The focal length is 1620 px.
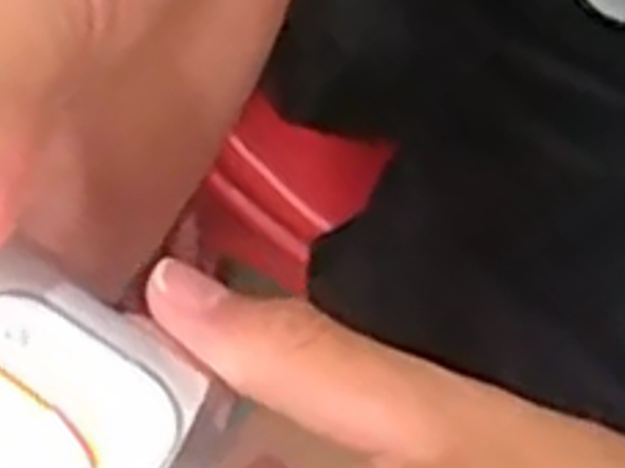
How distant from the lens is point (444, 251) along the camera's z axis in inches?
22.86

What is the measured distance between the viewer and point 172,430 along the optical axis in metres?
0.28

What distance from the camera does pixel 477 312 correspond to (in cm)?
57.1

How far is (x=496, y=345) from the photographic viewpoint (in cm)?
56.5

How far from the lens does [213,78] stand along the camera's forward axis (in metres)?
0.35

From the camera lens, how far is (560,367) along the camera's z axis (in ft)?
1.80

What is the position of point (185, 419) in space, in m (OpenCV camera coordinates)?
(-0.022, 0.032, 0.281)

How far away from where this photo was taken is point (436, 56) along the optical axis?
58.0 cm

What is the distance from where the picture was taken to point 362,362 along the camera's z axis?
0.28 meters

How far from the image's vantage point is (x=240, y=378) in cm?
28.9
